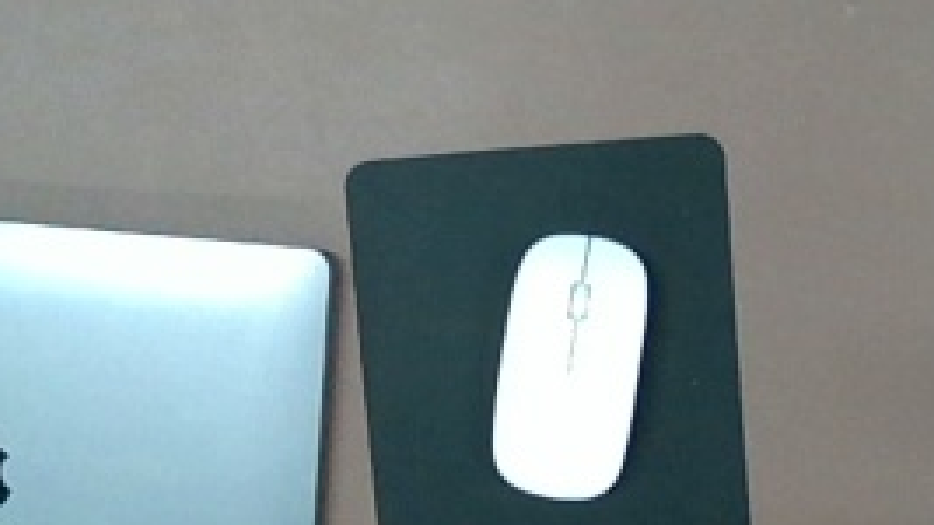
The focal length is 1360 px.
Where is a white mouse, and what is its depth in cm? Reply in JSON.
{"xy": [575, 341], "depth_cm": 57.5}
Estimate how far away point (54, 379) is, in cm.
58.5
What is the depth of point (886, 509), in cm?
59.6
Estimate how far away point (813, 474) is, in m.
0.595
